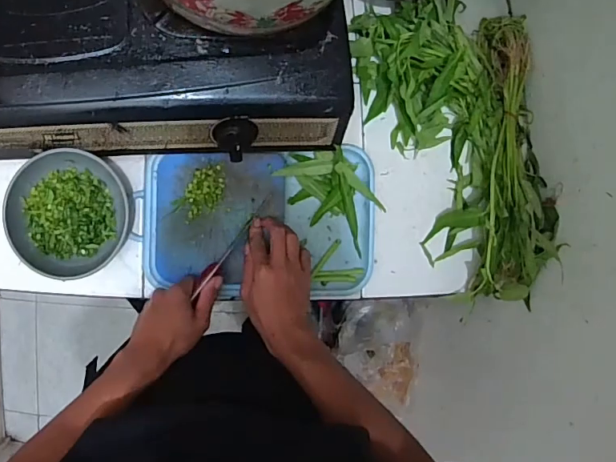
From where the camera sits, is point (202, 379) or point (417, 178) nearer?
point (202, 379)

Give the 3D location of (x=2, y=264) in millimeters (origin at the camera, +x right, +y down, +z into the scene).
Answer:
(-411, 53, 580)

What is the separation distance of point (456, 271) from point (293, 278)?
0.934 feet

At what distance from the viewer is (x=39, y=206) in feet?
1.828

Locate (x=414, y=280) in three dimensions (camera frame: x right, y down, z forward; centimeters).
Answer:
(15.8, 7.2, 70.8)

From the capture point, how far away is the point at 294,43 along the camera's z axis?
55.0cm

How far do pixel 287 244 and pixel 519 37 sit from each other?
496 mm

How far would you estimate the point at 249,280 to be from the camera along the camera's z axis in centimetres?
59.4

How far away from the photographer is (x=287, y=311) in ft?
1.867

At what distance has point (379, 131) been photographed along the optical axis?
0.696 m

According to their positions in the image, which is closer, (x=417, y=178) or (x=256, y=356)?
(x=256, y=356)

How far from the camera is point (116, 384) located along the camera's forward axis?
1.533ft

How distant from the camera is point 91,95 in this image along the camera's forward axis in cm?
49.5

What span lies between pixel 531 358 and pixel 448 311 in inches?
11.63

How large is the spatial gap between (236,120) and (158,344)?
0.882 feet

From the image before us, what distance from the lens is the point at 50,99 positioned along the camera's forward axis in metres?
0.486

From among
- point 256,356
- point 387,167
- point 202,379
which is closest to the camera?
point 202,379

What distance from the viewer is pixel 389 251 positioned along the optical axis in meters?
0.700

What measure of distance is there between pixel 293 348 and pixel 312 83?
0.982 ft

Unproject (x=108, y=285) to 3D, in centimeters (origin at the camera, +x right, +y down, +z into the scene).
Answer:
(-26.5, 7.7, 62.4)

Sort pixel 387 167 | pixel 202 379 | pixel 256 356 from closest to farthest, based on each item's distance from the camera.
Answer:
pixel 202 379, pixel 256 356, pixel 387 167

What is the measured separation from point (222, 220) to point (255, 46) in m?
0.223
